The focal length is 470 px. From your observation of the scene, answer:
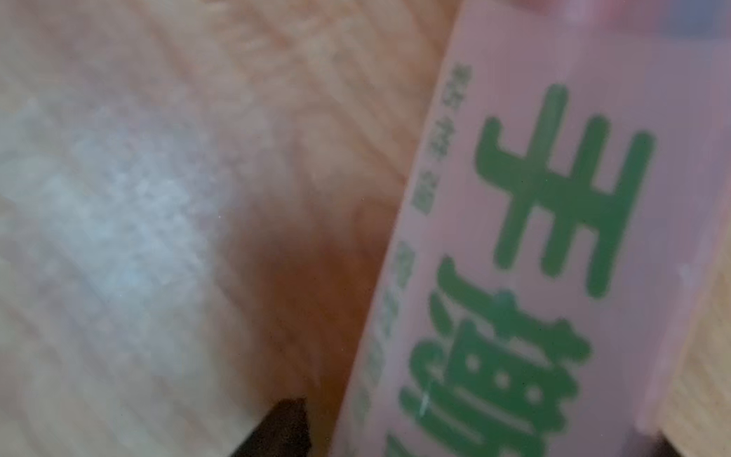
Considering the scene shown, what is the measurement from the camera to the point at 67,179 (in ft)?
0.305

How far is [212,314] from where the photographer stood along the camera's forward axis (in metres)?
0.103

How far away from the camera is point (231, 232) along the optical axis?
9.8 cm

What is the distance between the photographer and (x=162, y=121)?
3.57 inches

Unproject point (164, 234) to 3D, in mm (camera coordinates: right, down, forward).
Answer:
(-36, 0, 97)

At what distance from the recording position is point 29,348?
0.102m

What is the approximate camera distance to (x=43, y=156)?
3.60 inches

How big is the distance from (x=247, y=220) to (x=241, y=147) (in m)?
0.013

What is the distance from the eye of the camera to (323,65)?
0.291 feet

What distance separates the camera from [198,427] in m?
0.110

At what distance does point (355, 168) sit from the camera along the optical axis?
0.095 m

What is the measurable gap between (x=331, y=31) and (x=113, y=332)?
67 millimetres

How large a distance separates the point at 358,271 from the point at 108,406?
0.174 ft

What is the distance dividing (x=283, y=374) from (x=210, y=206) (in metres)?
0.036

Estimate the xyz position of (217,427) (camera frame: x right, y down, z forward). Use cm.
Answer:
(-2.9, 3.7, 11.1)

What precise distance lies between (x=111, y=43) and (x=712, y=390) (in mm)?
158

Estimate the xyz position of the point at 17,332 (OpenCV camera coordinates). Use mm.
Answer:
(-61, 16, 101)

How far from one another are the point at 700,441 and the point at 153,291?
5.55 inches
